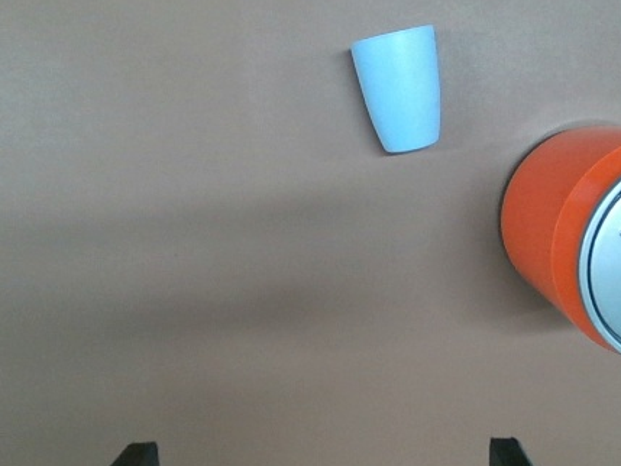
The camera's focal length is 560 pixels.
Along the viewing direction, how far away is the surface at (87,135)? Answer in a sentence.

The range from the camera to the surface at (87,135) is 602 mm.

From this vantage point, how far off is the surface at (184,369)? Answer in a sentence.

The camera's distance to the surface at (184,369) comes out to 647 mm.

What's the camera's distance to the surface at (384,310)? Answer in a sentence.

The surface at (384,310) is at a depth of 608 mm.

